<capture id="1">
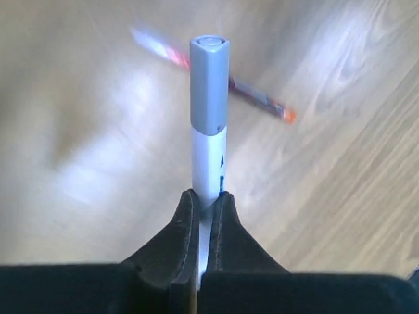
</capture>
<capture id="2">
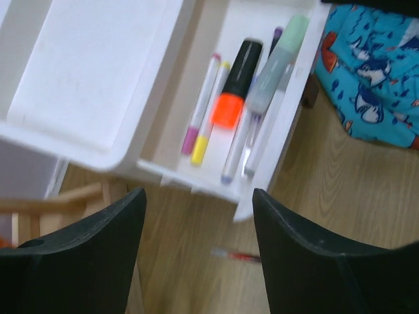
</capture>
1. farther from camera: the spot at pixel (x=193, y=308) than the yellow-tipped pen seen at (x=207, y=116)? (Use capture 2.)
Yes.
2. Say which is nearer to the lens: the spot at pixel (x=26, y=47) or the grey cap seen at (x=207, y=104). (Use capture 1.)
Pretty sure it's the grey cap seen at (x=207, y=104).
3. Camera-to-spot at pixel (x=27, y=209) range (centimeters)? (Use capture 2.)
Somewhere near 42 cm.
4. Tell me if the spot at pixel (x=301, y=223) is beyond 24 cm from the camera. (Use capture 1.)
Yes.
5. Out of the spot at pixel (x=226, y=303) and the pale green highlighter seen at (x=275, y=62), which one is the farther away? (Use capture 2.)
The spot at pixel (x=226, y=303) is further.
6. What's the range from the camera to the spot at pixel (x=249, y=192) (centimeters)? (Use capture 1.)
Depth: 32 cm.
